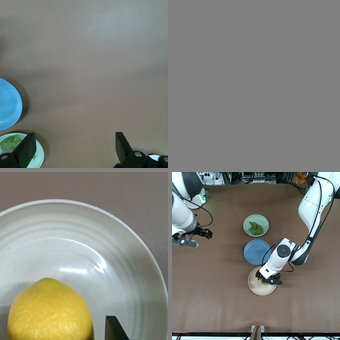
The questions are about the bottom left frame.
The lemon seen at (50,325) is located 4.9 cm from the end effector's fingertips.
